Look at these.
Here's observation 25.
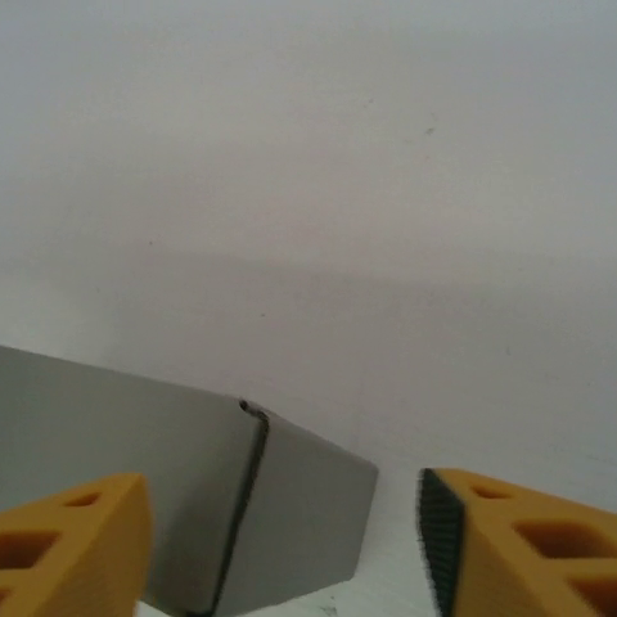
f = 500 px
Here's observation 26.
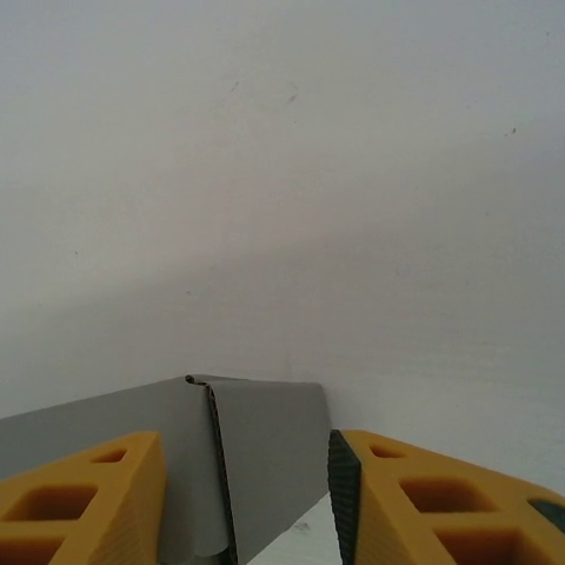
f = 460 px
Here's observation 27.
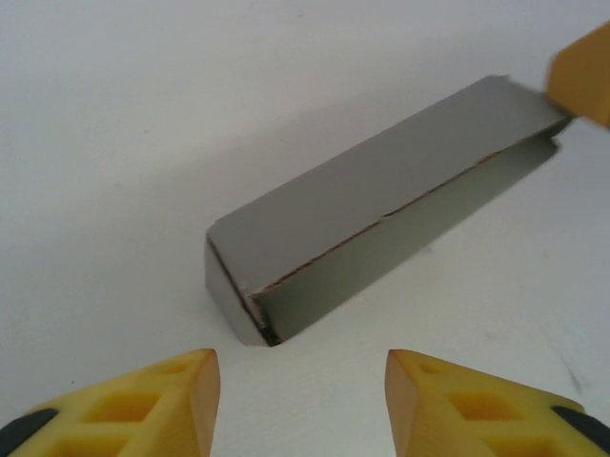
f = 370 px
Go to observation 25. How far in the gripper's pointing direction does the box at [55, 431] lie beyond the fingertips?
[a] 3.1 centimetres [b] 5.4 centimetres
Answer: a
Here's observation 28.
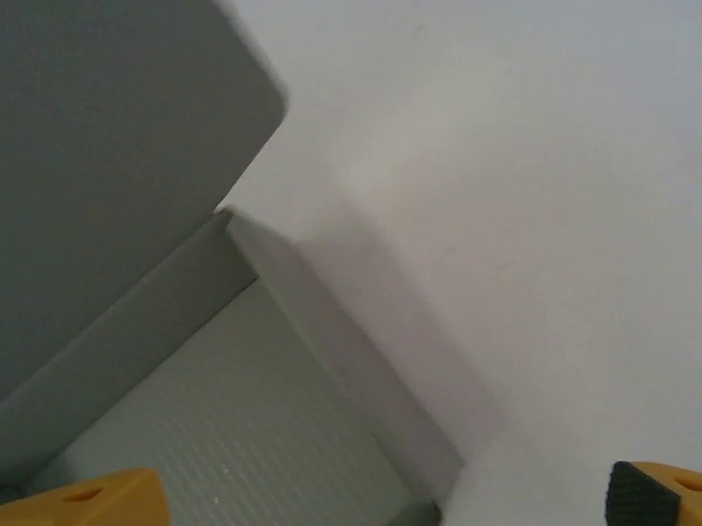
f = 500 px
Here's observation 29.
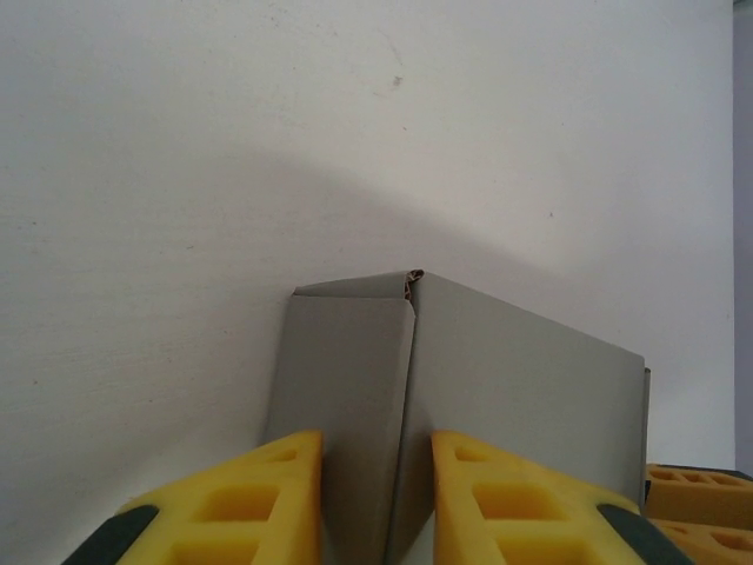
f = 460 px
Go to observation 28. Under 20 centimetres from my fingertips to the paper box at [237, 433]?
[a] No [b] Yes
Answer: b
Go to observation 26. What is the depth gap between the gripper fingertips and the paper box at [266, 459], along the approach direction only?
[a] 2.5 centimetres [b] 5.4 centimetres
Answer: a
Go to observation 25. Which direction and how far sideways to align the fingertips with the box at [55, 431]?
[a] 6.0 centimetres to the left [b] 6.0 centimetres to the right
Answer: a
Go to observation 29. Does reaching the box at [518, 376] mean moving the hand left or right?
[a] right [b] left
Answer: a
